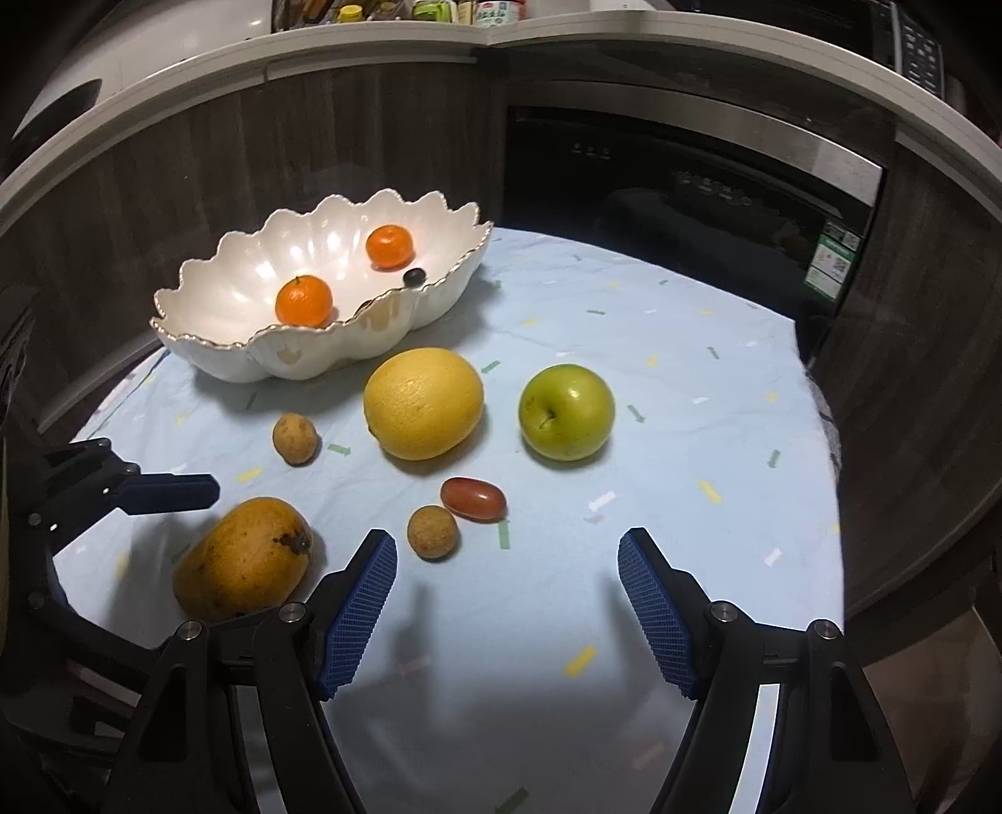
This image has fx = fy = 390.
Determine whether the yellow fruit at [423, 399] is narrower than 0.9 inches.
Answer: nope
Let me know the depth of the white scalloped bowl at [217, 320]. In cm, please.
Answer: It's 25.8 centimetres away.
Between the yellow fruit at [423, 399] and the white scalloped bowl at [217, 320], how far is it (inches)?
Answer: It comes to 9.8 inches.
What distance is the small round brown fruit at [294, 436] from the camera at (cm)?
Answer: The depth is 18.0 centimetres.
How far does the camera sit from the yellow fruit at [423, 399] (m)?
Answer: Roughly 0.165 metres.
